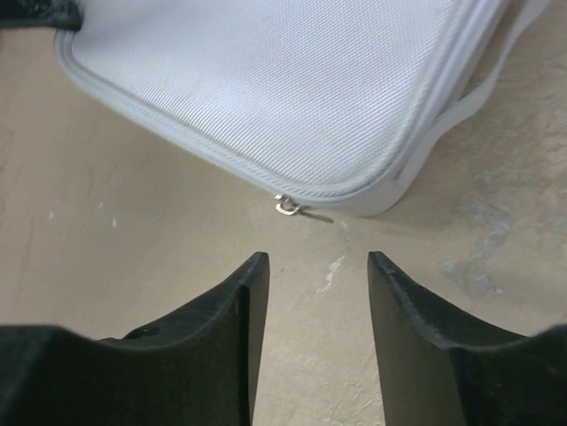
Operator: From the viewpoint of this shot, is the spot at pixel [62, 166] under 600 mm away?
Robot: yes
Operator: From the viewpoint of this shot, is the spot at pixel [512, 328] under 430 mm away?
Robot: yes
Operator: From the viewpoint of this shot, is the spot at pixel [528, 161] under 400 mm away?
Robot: yes
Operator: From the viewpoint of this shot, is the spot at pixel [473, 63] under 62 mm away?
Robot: no
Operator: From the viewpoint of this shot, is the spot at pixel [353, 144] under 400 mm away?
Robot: yes
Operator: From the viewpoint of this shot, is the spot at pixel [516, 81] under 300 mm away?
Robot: yes
